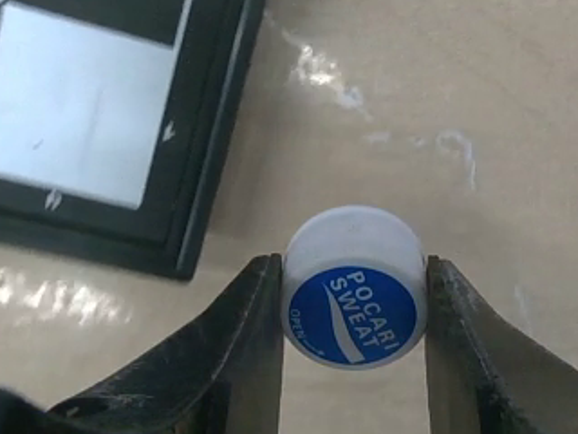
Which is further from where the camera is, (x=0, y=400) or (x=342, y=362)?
(x=342, y=362)

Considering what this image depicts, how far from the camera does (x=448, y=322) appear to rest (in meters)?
0.11

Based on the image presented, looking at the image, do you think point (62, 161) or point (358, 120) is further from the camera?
point (358, 120)

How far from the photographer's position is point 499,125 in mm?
186

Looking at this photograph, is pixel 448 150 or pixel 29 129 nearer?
pixel 29 129

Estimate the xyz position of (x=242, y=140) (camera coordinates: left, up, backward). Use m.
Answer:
(0.011, 0.019, -0.181)

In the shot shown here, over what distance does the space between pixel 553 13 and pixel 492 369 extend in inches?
5.02

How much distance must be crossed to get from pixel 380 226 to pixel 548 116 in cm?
7.1

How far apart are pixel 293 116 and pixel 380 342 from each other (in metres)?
0.06

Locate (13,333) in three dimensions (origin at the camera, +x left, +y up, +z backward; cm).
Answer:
(6.9, -2.9, -18.8)

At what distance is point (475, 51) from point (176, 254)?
0.300 feet

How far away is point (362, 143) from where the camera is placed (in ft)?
0.60

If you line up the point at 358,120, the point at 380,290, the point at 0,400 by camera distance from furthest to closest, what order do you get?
the point at 358,120 > the point at 380,290 > the point at 0,400

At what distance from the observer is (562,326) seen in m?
0.20

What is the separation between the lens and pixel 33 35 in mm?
152

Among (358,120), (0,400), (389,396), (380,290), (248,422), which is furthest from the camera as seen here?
(389,396)

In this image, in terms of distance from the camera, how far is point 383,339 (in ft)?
0.48

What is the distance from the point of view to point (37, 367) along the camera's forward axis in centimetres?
19.1

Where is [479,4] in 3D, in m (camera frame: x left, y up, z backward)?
(-0.049, 0.055, -0.178)

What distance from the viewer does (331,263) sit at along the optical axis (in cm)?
13.8

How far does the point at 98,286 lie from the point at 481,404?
0.13 meters

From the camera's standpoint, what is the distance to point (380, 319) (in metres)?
0.14
